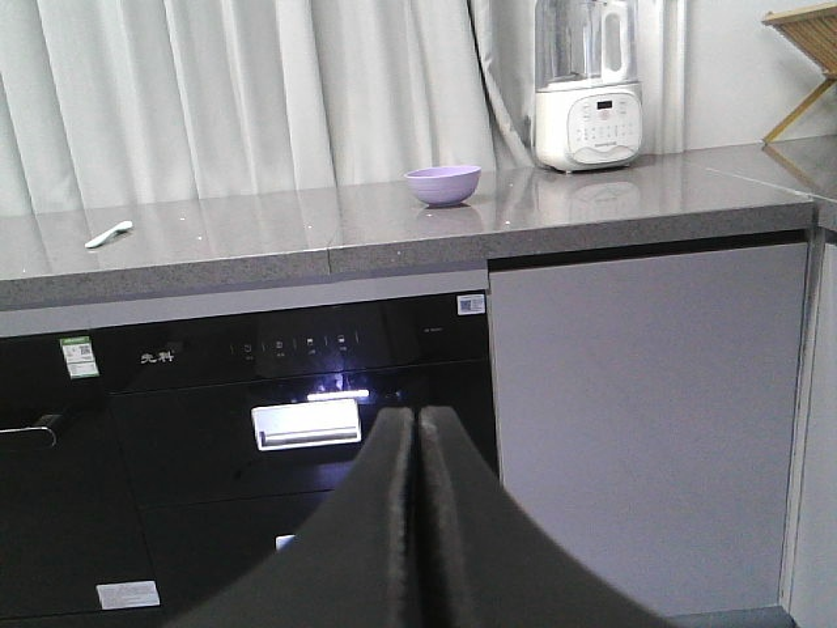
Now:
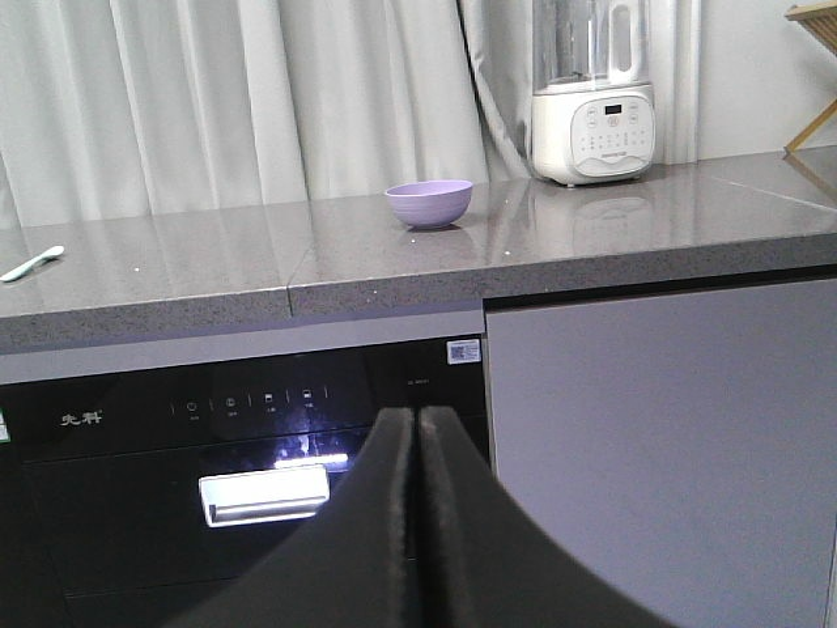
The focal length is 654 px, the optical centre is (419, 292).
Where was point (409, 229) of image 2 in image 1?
[426, 207]
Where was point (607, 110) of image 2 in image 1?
[599, 105]
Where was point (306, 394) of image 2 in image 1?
[341, 339]
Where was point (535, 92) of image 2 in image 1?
[538, 89]
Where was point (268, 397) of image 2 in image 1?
[310, 341]
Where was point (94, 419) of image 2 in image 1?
[168, 358]
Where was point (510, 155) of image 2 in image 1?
[516, 145]
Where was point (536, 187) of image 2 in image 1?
[539, 174]
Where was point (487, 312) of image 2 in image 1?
[490, 271]
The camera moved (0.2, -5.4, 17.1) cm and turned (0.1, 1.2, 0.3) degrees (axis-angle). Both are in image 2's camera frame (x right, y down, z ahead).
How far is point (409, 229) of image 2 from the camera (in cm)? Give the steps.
In image 1: (426, 207)
Lens distortion: small
Corrected for the turn = (426, 207) rotated by (-0.1, -1.2, -0.3) degrees = (412, 208)
Shift in y = 208 - 229 = -21 px
Pixels from centre = 208 - 292 = -84 px
Depth = (focal length * move down - pixels from centre * move ahead) / shift = (654 * (-5.4) - (-84) * 17.1) / (-21) = (-3531.6 - (-1436.4)) / (-21) = -2095.2 / (-21) = 99.8 cm
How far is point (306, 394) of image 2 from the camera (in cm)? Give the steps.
In image 1: (341, 339)
Lens distortion: small
Corrected for the turn = (341, 339) rotated by (-0.1, -1.2, -0.3) degrees = (327, 341)
Shift in y = 341 - 394 = -53 px
Pixels from centre = 341 - 292 = 49 px
Depth = (focal length * move down - pixels from centre * move ahead) / shift = (654 * (-5.4) - 49 * 17.1) / (-53) = (-3531.6 - 837.9) / (-53) = -4369.5 / (-53) = 82.4 cm
